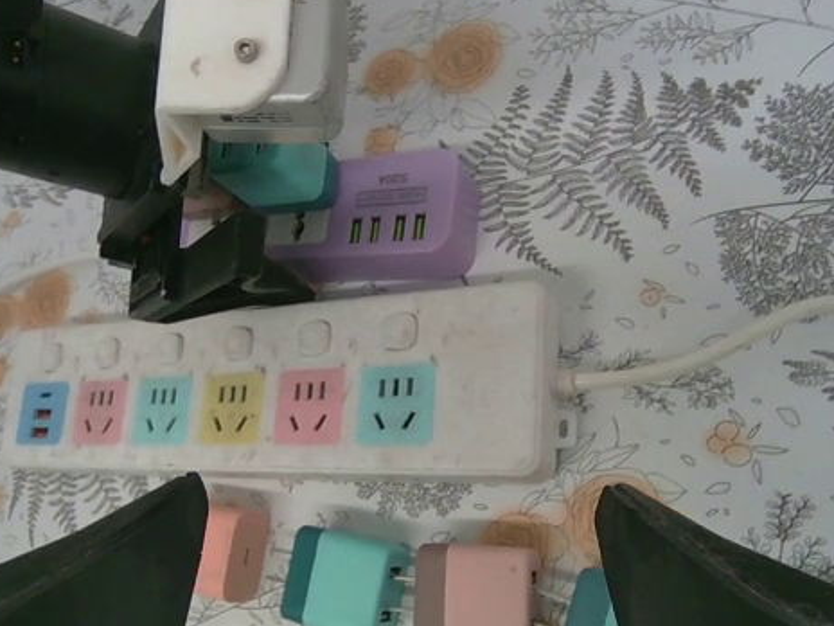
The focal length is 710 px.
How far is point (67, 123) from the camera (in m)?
0.23
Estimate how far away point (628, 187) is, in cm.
30.3
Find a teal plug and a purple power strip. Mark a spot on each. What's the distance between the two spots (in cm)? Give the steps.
Teal plug: pixel (279, 177), depth ~ 30.3 cm
Purple power strip: pixel (401, 222), depth ~ 31.3 cm
Gap in the image plane ~ 5.5 cm
Depth gap = 31.3 - 30.3 = 1.0 cm
Distance = sqrt(gap in the image plane**2 + depth gap**2) = sqrt(5.5**2 + 1.0**2) = 5.6 cm
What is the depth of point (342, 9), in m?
0.20
